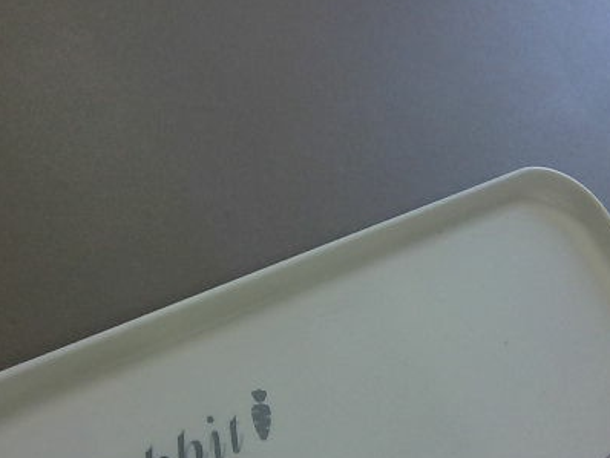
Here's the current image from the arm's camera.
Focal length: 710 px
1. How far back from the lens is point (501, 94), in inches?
approx. 14.6 in
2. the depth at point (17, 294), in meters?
approx. 0.239 m
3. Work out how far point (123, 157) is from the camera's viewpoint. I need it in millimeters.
approx. 278 mm
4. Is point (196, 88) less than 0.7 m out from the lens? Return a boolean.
true
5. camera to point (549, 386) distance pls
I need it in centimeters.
approx. 29.6 cm
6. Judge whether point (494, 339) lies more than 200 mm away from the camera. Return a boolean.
true
